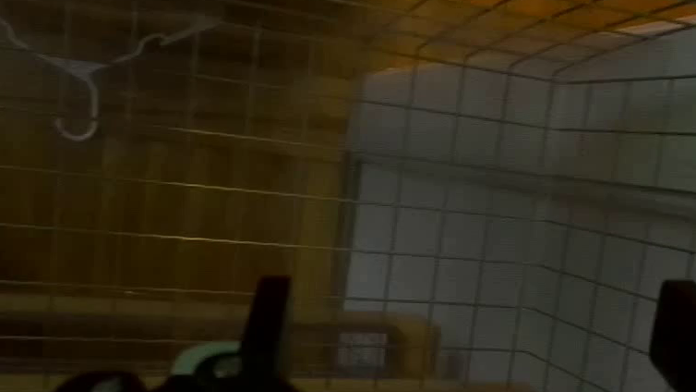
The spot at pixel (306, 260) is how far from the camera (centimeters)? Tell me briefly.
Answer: Looking through the camera, the spot at pixel (306, 260) is about 113.3 centimeters away.
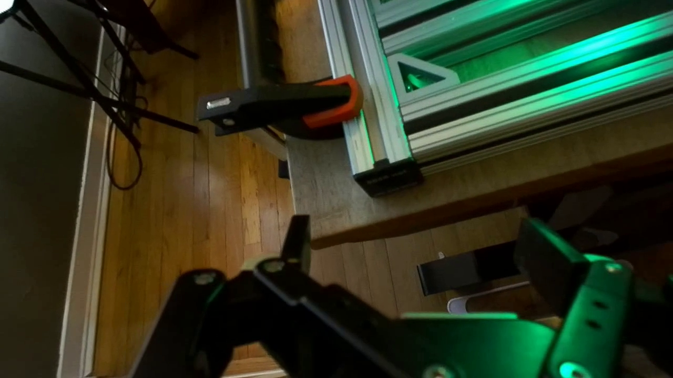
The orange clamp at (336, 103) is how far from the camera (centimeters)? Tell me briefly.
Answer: Looking through the camera, the orange clamp at (336, 103) is about 24.4 centimeters away.
